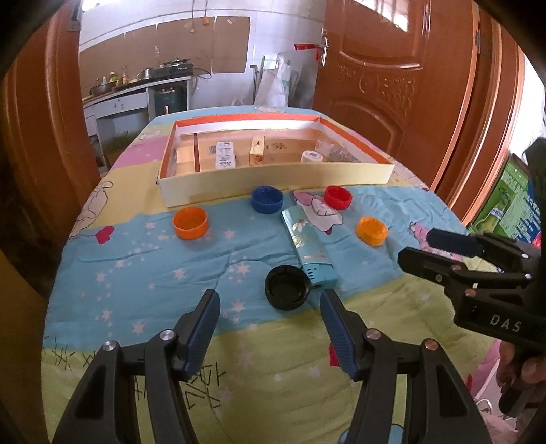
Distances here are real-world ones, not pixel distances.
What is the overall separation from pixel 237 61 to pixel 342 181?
2102 millimetres

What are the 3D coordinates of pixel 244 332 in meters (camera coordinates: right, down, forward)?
(-0.016, 0.057, 0.118)

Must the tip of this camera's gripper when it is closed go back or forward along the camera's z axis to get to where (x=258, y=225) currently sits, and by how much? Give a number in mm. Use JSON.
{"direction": "forward", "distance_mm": 53}

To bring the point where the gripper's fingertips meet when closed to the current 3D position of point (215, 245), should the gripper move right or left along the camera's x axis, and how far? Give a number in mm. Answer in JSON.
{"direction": "left", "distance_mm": 44}

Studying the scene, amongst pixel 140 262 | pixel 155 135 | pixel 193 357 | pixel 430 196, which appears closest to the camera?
pixel 193 357

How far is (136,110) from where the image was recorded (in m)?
1.30

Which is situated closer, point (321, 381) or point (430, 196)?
point (321, 381)

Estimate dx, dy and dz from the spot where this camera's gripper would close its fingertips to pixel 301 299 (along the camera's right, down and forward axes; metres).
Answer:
(0.020, 0.005, 0.002)

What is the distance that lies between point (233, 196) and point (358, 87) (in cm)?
84.9

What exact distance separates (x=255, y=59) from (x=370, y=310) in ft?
7.56

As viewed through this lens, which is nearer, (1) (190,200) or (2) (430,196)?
(1) (190,200)

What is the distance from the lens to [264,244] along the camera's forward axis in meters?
0.17

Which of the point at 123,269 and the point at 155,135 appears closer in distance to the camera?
the point at 123,269

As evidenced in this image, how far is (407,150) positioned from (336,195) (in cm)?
56.7

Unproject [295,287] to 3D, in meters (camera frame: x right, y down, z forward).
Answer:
(0.017, 0.033, 0.139)

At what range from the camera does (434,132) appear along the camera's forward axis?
16.74 inches

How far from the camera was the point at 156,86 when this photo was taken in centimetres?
112.6

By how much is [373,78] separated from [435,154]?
39.6 centimetres

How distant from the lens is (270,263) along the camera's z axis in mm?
158

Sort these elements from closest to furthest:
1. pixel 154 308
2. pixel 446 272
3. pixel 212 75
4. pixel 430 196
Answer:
pixel 446 272, pixel 154 308, pixel 430 196, pixel 212 75

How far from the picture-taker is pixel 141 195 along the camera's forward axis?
199mm

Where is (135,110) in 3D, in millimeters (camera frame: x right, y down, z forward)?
(-1186, -1118, 1285)

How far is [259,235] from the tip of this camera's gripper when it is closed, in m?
0.06

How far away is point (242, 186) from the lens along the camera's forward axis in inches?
7.98

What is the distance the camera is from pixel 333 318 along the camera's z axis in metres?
0.09

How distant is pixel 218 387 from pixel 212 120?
1.293 ft

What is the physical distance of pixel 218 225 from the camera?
0.586ft
